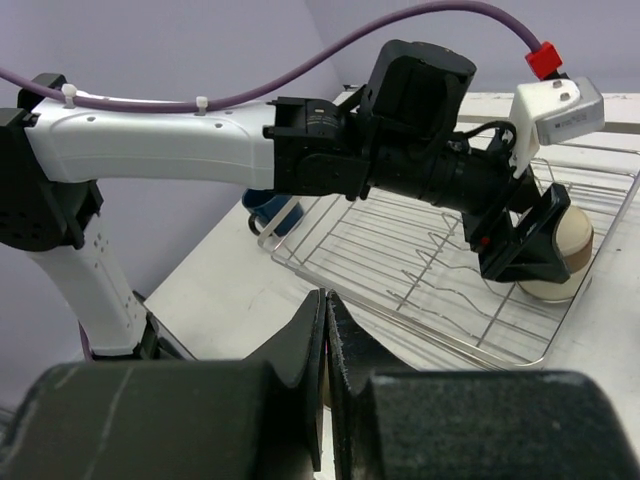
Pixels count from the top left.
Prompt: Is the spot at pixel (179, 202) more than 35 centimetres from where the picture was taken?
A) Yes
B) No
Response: A

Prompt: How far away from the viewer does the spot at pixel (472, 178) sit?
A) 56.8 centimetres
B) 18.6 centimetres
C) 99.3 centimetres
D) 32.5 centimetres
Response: D

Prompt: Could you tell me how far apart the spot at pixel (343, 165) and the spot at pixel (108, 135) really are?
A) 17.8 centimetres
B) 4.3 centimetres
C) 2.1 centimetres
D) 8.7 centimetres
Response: A

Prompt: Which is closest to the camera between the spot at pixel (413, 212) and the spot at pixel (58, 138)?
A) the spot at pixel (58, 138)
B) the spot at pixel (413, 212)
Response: A

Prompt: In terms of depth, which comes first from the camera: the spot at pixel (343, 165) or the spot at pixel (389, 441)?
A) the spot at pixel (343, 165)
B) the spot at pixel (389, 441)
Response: B

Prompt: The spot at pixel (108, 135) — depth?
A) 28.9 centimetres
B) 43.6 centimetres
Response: A

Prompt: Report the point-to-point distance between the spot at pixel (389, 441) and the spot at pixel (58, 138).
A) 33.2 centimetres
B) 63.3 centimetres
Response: A

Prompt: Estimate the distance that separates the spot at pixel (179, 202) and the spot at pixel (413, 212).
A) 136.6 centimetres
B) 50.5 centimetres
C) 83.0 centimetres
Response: B

